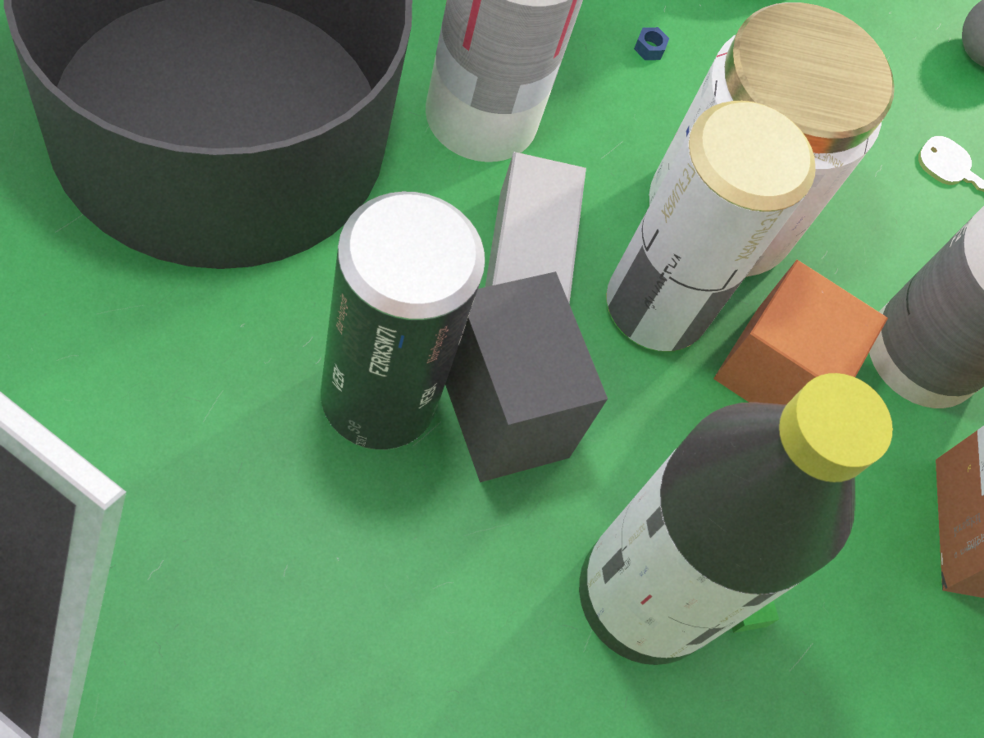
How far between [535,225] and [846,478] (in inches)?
9.41

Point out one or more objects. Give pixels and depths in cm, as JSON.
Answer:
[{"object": "nut", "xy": [653, 38], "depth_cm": 66.4}, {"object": "can", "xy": [397, 316], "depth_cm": 41.7}]

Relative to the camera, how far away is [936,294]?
545 millimetres

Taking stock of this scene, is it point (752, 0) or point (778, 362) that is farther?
point (752, 0)

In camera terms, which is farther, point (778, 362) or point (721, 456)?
point (778, 362)

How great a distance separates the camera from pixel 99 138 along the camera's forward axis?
0.479 metres

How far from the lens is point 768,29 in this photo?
0.521m

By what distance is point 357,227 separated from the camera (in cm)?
42.5

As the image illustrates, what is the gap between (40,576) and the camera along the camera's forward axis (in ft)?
1.168

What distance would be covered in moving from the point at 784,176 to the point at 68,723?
0.337 m

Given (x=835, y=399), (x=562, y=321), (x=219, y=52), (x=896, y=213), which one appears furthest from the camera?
(x=896, y=213)

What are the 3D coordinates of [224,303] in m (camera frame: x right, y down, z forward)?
(-0.124, -0.030, 0.551)

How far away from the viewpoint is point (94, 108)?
579 mm

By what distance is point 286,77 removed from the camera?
1.993ft

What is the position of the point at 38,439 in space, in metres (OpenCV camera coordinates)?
(-0.121, 0.019, 0.318)

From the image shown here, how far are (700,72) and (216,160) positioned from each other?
0.305 meters

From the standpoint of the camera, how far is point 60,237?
55.1 cm

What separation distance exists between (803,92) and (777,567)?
222mm
